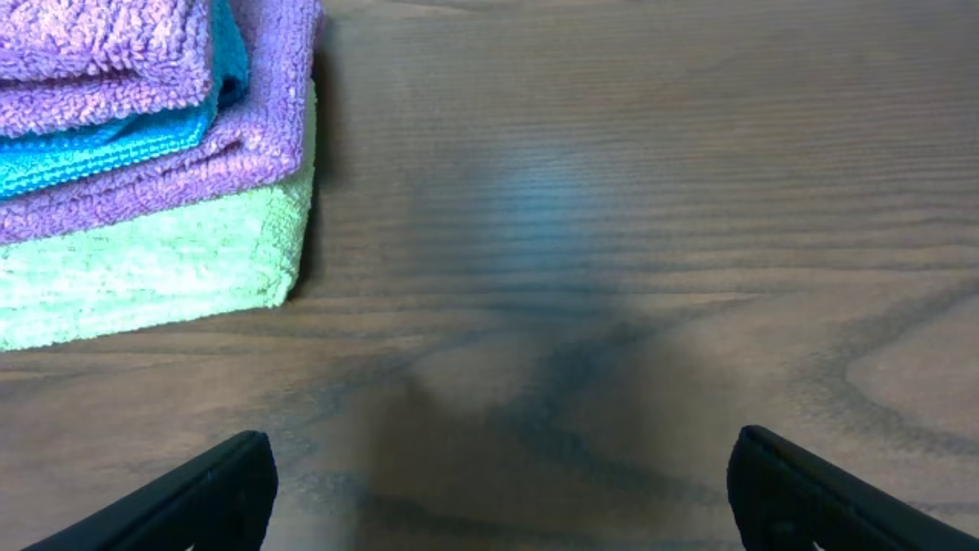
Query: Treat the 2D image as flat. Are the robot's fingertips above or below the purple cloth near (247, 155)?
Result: below
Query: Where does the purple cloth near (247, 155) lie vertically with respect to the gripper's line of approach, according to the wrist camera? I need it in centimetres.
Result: 3.5 cm up
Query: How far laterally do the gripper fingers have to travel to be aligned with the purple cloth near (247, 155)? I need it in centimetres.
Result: 8.4 cm left
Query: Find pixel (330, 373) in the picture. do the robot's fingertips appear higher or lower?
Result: lower
